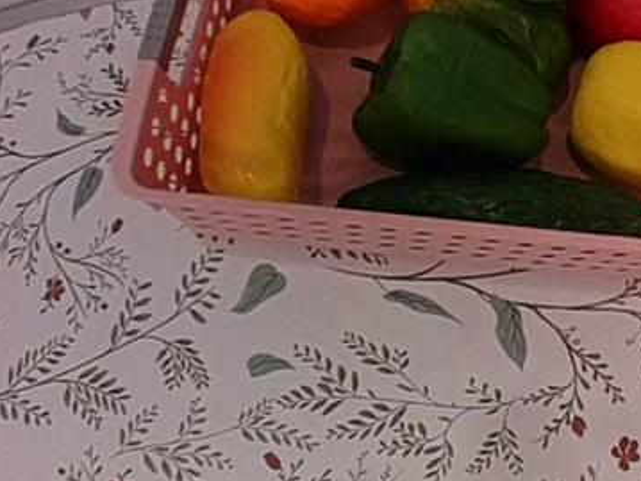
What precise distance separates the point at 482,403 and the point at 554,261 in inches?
3.08

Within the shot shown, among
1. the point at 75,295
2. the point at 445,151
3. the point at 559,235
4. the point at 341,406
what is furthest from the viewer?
the point at 75,295

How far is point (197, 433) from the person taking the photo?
292 mm

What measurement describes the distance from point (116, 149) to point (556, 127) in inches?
9.02

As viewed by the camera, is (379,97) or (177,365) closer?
(379,97)

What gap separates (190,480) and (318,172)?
0.563ft

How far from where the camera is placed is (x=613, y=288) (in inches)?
11.72

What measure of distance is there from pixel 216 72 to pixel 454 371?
18.7cm

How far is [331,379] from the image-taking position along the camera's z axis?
29.6 cm

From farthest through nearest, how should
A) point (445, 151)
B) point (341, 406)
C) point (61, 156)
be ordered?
point (61, 156)
point (341, 406)
point (445, 151)

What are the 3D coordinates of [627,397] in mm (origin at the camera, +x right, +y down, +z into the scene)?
(159, 83, 282)

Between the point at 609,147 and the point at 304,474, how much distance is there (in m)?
0.22

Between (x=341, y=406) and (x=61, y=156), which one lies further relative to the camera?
(x=61, y=156)

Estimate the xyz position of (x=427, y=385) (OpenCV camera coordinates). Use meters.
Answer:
(0.052, 0.072, 0.292)

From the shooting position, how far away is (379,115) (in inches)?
10.82

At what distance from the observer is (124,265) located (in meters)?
0.32

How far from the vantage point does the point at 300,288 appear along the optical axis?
0.31 meters

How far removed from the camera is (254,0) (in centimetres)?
34.4

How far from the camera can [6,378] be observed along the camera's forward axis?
0.30m

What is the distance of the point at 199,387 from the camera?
0.30 metres

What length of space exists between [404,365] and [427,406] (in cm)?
2.4

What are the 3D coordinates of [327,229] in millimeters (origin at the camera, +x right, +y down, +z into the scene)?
(3, -5, 257)
